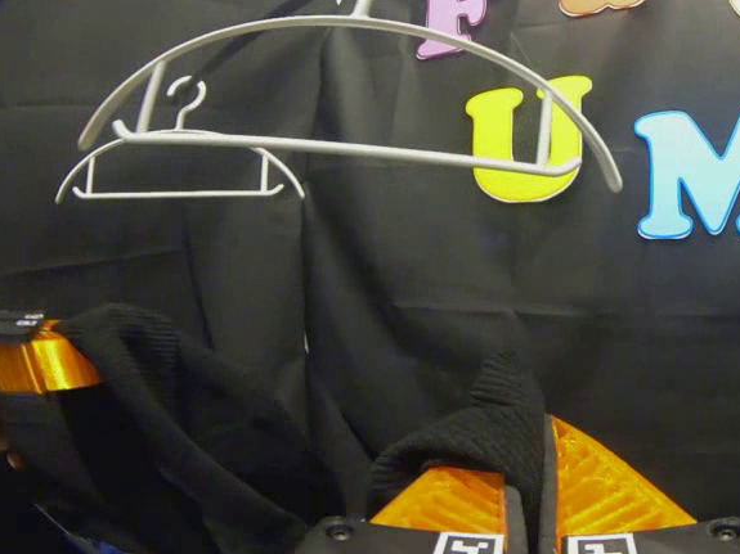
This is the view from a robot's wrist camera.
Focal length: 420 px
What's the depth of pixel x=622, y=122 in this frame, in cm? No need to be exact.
~67 cm
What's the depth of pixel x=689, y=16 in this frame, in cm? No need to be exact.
~52 cm
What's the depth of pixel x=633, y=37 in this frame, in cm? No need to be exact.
~62 cm
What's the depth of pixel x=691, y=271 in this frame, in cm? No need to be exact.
~61 cm
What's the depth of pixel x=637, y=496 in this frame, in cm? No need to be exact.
~7 cm
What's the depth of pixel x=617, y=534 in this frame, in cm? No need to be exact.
~6 cm
